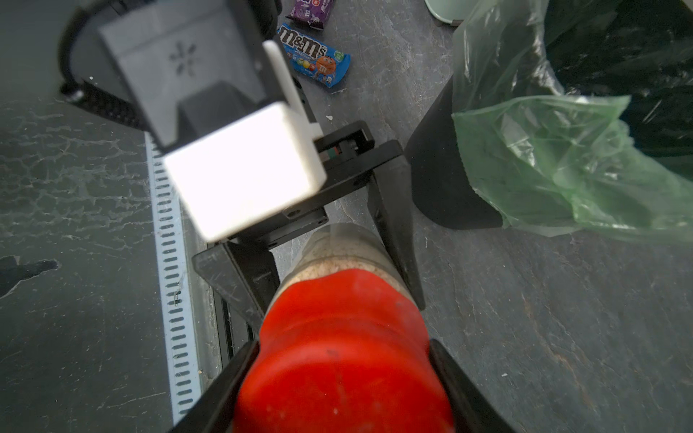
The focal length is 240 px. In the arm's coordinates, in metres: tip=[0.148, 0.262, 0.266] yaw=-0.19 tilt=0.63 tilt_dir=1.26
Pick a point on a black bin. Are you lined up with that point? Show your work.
Black bin: pixel (442, 168)
Going straight down, the gripper lands at: (341, 353)
Offset right in the image ~ 0.118 m
Offset up in the image ~ 0.122 m
Image right, in the arm's axes = (cos(yaw), sin(yaw)) = (cos(-0.19), sin(-0.19)) = (0.982, -0.189)
Image up, in the arm's axes = (-sin(yaw), cos(yaw)) = (0.189, 0.982)
Move = offset right * image right + offset up * image up = 0.118 * (0.982, -0.189) + 0.122 * (0.189, 0.982) = (0.139, 0.098) m
New position = tip + move = (0.148, 0.262) + (0.139, 0.098) = (0.287, 0.360) m
Length of the move = sqrt(0.139**2 + 0.098**2) = 0.170 m
Lined up (within 0.02 m)? 0.170 >= 0.02, so no
